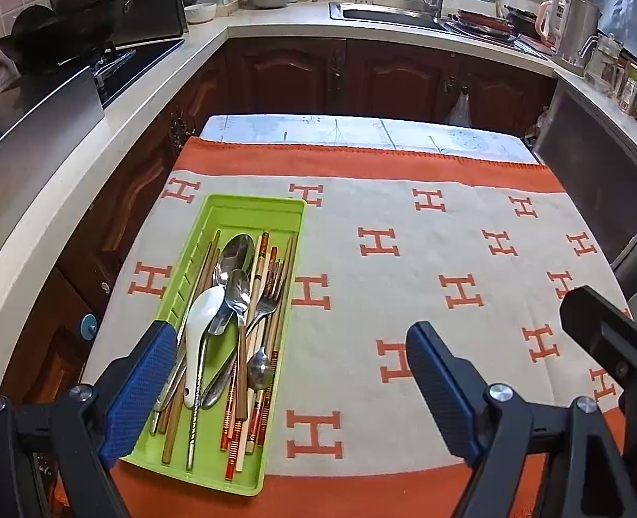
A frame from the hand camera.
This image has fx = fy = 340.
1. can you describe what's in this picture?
a two-armed gripper setup faces a cloth-covered table in a kitchen, with a green tray of spoons and chopsticks on the left side.
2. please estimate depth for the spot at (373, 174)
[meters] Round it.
0.49 m
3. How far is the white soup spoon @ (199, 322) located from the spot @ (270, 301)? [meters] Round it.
0.08 m
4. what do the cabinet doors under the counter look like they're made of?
dark reddish-brown wood
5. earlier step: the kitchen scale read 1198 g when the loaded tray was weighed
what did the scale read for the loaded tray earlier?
1198 g
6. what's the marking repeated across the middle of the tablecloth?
it has orange letter h shapes scattered over a pale background.
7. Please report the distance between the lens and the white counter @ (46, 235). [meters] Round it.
0.26 m
